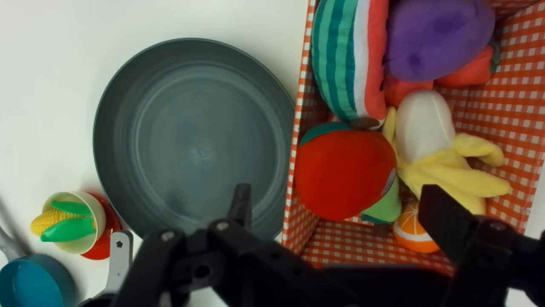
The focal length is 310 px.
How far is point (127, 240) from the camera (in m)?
0.340
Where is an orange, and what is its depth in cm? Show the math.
Pixel: (413, 232)
Opposite edges: (402, 212), (422, 253)
Size in the image = sqrt((422 - 402)^2 + (253 - 212)^2) = 46 px
Real size ≈ 4.2 cm
Distance = focal length * real size / size in the image = 310 * 4.2 / 46 = 28.3 cm
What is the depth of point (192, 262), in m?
0.111
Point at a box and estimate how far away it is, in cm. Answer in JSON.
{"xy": [521, 111], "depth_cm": 23.9}
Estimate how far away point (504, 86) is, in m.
0.259
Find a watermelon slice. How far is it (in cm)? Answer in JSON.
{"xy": [347, 60], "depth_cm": 21.6}
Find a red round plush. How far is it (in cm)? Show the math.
Pixel: (345, 175)
Opposite edges: (298, 197), (390, 145)
Size in the image = sqrt((390 - 298)^2 + (197 - 145)^2) = 106 px
Real size ≈ 8.1 cm
Distance = focal length * real size / size in the image = 310 * 8.1 / 106 = 23.7 cm
